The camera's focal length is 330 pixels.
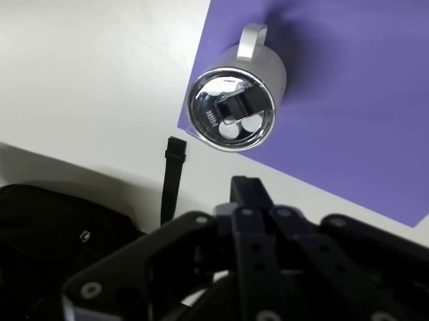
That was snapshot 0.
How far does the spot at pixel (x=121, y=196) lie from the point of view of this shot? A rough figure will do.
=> 57 cm.
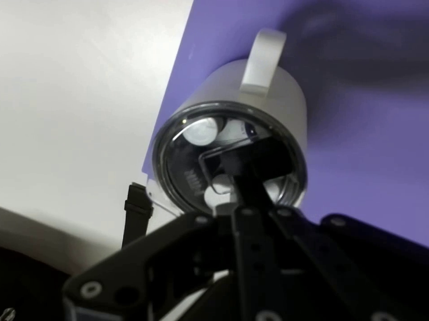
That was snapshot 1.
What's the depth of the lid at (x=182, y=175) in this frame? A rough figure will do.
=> 19 cm.
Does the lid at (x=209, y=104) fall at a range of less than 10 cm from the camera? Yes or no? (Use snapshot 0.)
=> No.
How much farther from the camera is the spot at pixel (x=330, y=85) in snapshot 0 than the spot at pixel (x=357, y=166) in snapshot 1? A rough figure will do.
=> 10 cm.
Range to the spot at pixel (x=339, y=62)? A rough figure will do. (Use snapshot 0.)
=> 36 cm.
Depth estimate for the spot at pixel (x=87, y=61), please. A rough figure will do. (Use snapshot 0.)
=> 44 cm.
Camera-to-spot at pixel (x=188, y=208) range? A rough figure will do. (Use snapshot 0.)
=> 54 cm.
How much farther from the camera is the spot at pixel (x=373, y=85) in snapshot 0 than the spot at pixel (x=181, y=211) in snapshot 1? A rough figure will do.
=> 16 cm.
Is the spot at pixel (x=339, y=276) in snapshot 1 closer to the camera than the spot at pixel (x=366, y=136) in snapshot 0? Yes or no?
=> Yes.
